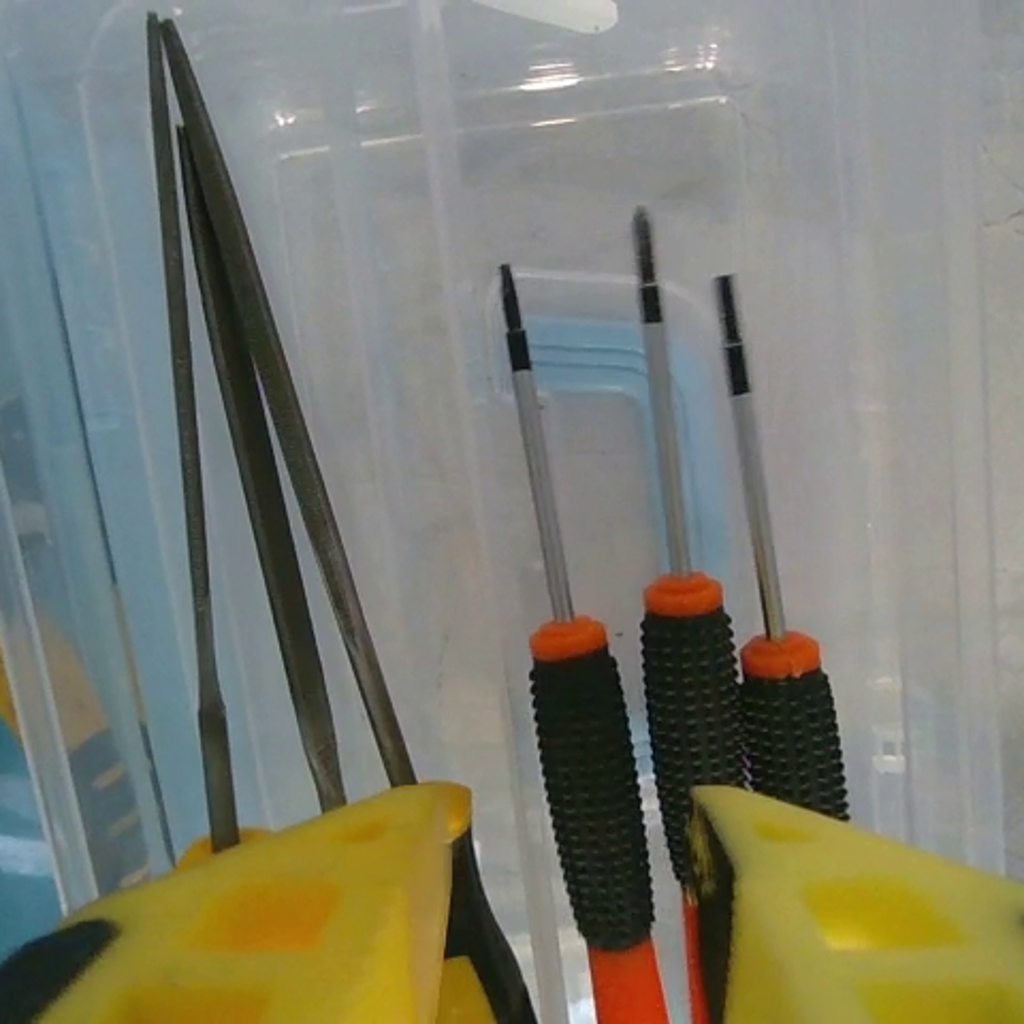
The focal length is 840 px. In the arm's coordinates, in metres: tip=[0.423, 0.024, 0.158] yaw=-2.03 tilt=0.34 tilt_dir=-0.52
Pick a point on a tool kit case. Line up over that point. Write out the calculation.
Tool kit case: pixel (419, 144)
Where the gripper would land: (562, 747)
Error right in the image: about -0.034 m
Error up in the image: about 0.116 m
Image right, in the arm's axes = (cos(yaw), sin(yaw)) = (cos(-2.03), sin(-2.03)) = (-0.443, -0.896)
Image up, in the arm's axes = (-sin(yaw), cos(yaw)) = (0.896, -0.443)
Move = error right * image right + error up * image up = -0.034 * (-0.443, -0.896) + 0.116 * (0.896, -0.443) = (0.119, -0.021) m
New position = tip + move = (0.423, 0.024) + (0.119, -0.021) = (0.542, 0.003) m
Length of the move = sqrt(0.119^2 + (-0.021)^2) = 0.121 m
Lined up before moving (within 0.02 m)? 0.121 >= 0.02, so no
